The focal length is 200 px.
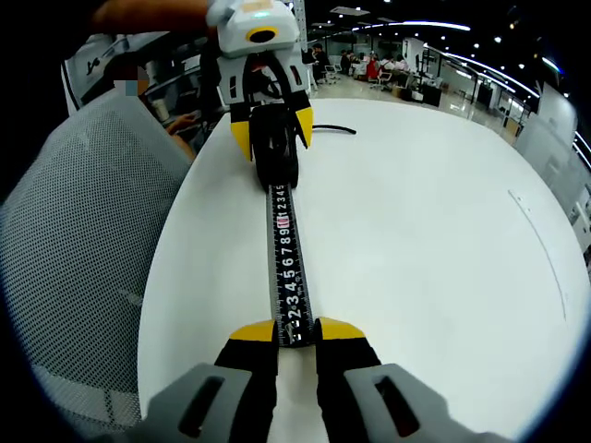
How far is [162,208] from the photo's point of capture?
0.741 ft

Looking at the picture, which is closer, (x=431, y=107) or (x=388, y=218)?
(x=388, y=218)

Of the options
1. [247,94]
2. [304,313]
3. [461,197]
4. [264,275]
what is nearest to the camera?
[304,313]

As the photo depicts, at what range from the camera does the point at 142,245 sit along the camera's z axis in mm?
184

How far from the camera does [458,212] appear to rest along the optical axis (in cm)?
18.2

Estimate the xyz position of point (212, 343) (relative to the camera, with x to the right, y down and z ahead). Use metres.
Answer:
(-0.064, 0.086, 0.117)

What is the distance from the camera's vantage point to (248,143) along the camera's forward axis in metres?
0.198

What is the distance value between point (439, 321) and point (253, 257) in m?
0.167

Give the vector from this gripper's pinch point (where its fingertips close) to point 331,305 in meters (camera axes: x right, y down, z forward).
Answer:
(0.020, -0.005, 0.009)

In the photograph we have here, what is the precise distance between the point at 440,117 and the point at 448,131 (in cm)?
13.8

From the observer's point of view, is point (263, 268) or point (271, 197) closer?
point (263, 268)

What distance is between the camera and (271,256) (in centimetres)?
14.9

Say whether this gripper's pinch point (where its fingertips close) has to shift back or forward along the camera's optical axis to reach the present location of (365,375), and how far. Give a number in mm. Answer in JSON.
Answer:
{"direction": "back", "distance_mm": 72}

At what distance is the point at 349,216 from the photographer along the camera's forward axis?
18.7 centimetres

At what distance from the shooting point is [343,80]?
3827mm

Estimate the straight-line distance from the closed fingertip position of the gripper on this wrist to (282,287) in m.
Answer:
0.027

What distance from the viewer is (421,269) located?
14.4cm

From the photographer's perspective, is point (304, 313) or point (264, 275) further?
point (264, 275)

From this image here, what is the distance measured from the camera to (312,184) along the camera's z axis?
22.1 centimetres

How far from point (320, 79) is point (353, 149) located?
483.1cm

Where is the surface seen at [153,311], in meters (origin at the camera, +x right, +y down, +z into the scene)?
(-0.133, 0.077, 0.130)

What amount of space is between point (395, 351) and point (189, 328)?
15.7cm

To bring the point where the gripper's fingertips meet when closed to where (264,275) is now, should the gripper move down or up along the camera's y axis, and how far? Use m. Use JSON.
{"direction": "up", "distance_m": 0.023}

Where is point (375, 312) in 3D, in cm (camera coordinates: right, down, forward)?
(5.7, 6.3, 12.7)

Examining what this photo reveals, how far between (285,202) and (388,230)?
0.336 ft

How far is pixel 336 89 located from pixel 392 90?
1.287 metres

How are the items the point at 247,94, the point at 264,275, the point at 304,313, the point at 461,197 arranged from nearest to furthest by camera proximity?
the point at 304,313 < the point at 264,275 < the point at 247,94 < the point at 461,197
